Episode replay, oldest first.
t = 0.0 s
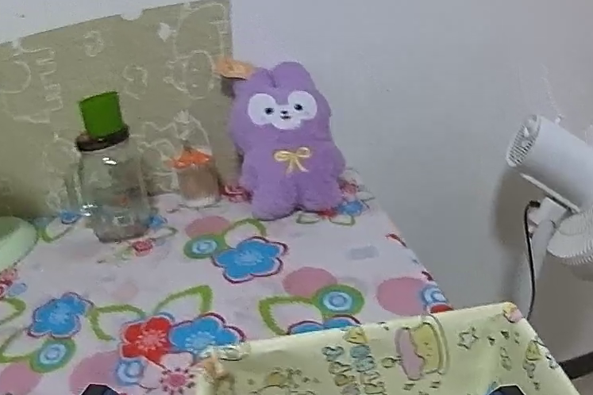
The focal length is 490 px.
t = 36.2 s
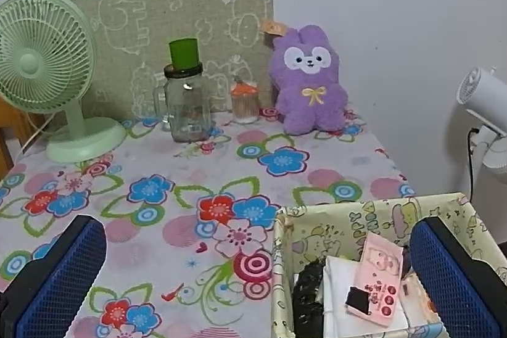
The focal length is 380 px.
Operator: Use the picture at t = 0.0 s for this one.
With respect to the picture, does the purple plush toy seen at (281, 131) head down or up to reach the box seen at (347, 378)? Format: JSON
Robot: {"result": "down"}
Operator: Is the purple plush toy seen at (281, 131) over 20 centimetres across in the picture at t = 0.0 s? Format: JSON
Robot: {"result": false}
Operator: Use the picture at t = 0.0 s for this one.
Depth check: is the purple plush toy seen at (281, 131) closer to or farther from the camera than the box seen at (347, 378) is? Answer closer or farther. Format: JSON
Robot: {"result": "farther"}
